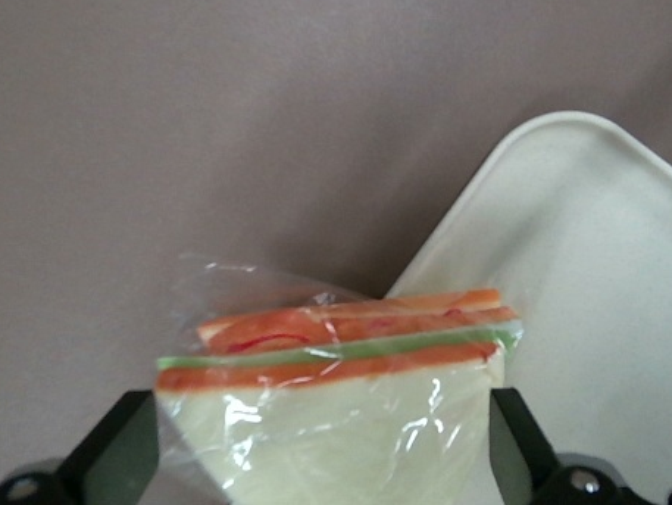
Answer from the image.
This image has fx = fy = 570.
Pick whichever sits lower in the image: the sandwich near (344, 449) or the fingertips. The sandwich near (344, 449) is lower in the image.
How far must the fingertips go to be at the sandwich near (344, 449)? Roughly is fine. Around 0.03 m, I'd say.
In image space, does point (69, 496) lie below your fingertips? Yes.
